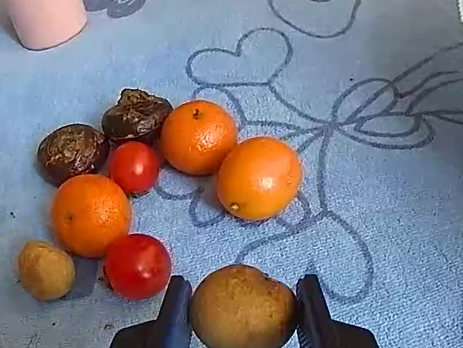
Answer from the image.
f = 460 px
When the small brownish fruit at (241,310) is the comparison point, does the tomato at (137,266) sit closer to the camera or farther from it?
farther
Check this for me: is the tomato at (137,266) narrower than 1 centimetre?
no
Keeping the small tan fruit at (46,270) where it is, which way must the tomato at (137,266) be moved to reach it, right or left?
left
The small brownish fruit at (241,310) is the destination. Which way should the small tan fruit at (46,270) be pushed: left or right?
right
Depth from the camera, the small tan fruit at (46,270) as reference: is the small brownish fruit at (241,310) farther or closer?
closer
